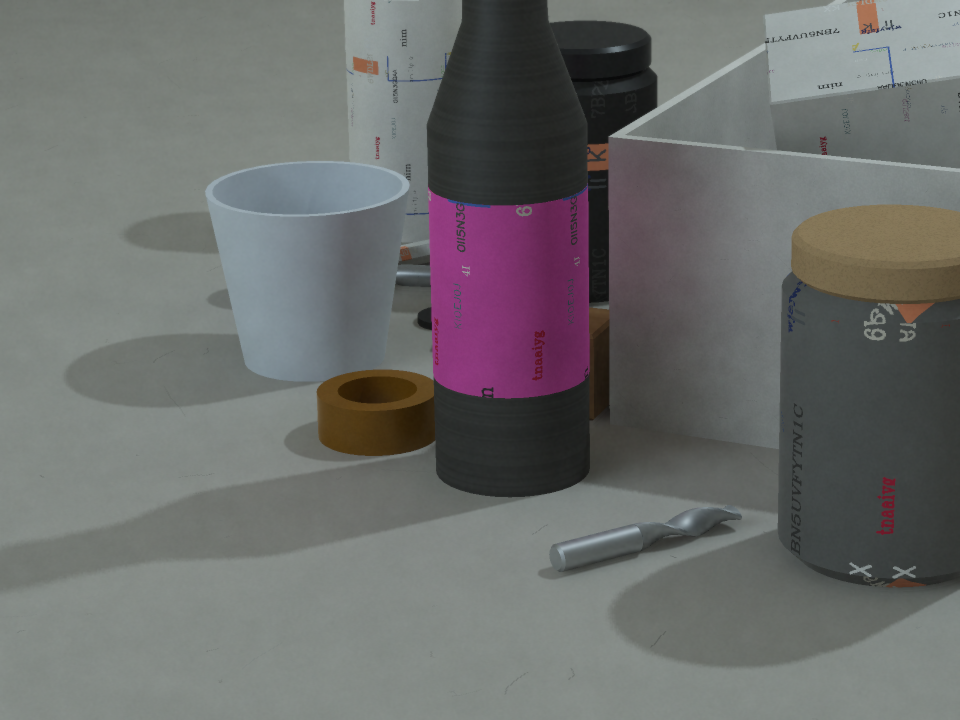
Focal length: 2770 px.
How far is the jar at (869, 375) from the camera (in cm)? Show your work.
Physical span ≈ 13.5 cm
Edge pixels: (869, 205), (869, 585)
Span in the image = 585 - 205 = 380 px
Distance = focal length × physical span / span in the image = 2770 × 13.5 / 380 = 98.4 cm
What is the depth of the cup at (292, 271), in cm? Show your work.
Physical span ≈ 7.3 cm
Edge pixels: (224, 271), (396, 271)
Span in the image = 396 - 224 = 172 px
Distance = focal length × physical span / span in the image = 2770 × 7.3 / 172 = 117.6 cm
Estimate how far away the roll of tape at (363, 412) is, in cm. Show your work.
Physical span ≈ 4.6 cm
Edge pixels: (317, 414), (433, 410)
Span in the image = √((433 - 317)² + (414 - 410)²) = 116 px
Distance = focal length × physical span / span in the image = 2770 × 4.6 / 116 = 109.8 cm
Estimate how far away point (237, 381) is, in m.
1.179
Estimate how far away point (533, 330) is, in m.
1.028
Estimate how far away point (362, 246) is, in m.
1.154
